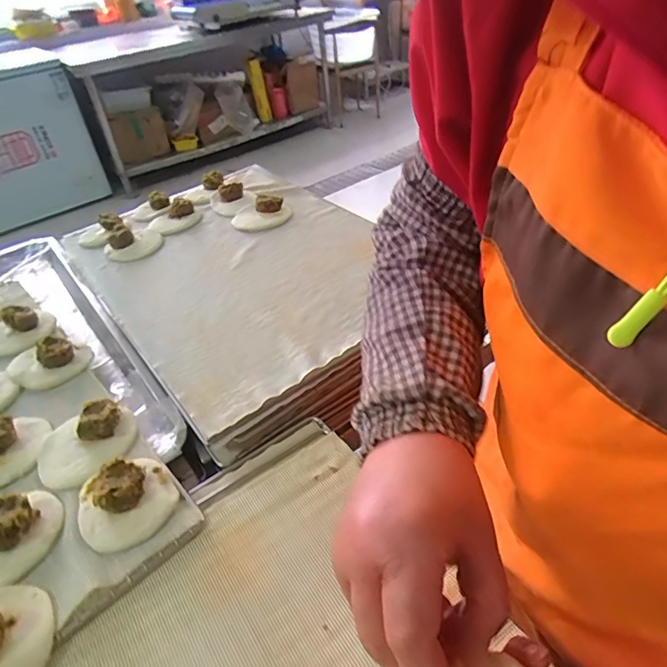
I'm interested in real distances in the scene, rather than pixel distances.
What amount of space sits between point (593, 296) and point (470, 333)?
0.130 m

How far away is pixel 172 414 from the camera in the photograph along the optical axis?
1.688 feet

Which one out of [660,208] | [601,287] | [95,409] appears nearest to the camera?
[660,208]

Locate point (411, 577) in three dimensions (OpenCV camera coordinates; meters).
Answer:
(0.031, 0.098, 0.193)

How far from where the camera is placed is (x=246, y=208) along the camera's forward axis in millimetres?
834

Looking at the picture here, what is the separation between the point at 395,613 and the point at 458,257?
234mm

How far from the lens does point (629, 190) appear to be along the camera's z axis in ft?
0.551

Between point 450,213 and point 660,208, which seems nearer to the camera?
point 660,208

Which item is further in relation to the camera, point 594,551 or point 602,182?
point 594,551

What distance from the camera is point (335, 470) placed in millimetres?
446

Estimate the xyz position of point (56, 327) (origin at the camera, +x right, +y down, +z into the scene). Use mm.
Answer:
(-384, -8, 663)

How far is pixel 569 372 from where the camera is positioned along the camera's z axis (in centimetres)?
19.4

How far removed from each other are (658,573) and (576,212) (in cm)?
15.5

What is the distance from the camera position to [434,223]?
1.105 ft

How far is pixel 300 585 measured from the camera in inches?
14.49

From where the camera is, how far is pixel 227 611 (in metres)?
0.362

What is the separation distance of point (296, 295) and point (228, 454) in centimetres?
23.9

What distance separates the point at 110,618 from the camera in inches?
14.34

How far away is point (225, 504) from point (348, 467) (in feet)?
0.379

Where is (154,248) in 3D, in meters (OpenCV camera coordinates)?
(-0.289, -0.138, 0.775)

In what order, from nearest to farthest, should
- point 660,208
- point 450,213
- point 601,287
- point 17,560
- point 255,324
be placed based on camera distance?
1. point 660,208
2. point 601,287
3. point 450,213
4. point 17,560
5. point 255,324

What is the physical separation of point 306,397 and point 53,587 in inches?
10.58

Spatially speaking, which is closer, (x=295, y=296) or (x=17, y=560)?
(x=17, y=560)
